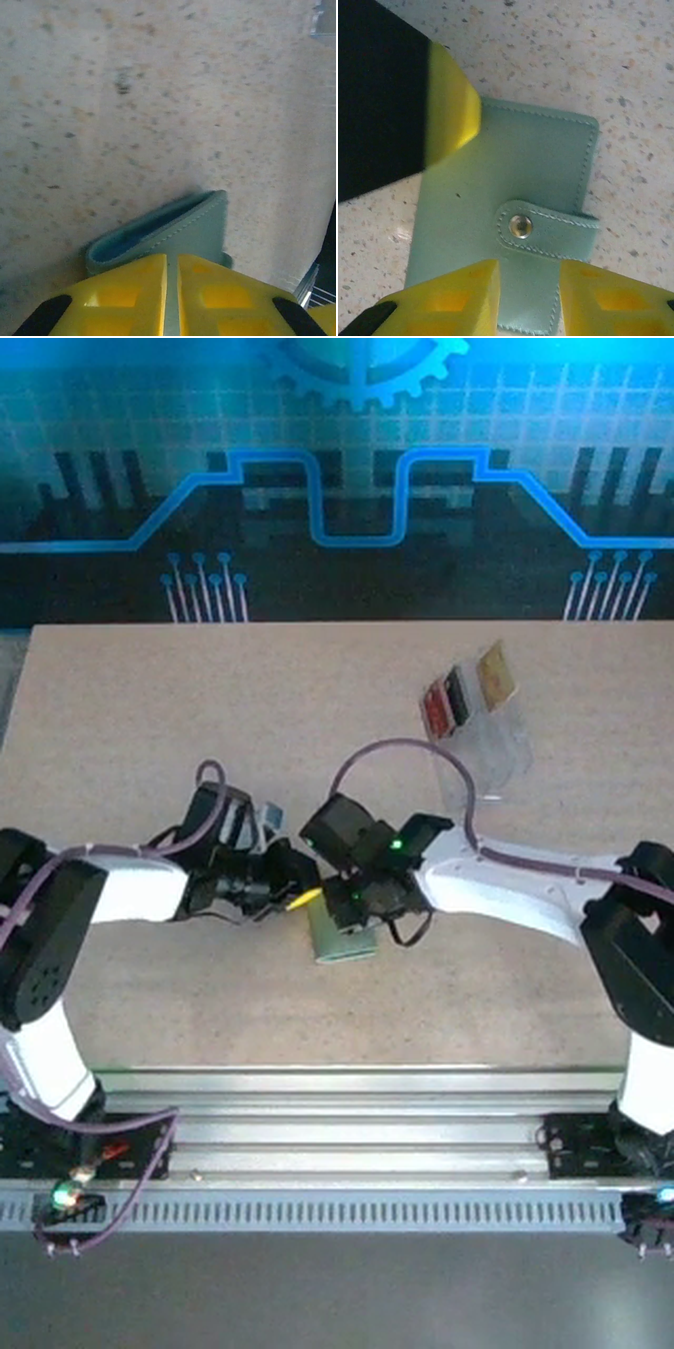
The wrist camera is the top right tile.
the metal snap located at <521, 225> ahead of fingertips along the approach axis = 3 centimetres
